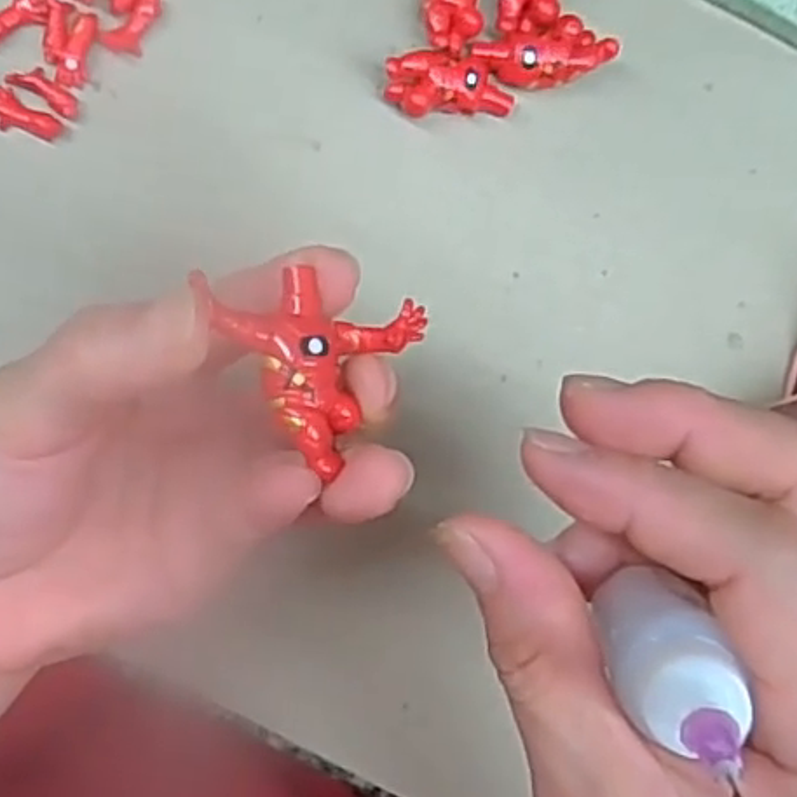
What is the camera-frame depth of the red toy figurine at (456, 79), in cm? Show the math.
Edges: (384, 99), (513, 96)
True size parallel to the image plane ≈ 4.0 cm
Size in the image = sqrt((513 - 384)^2 + (99 - 96)^2) = 129 px
Focal length ≈ 990 px
Distance from the camera = focal length * true size / size in the image = 990 * 4.0 / 129 = 30.7 cm
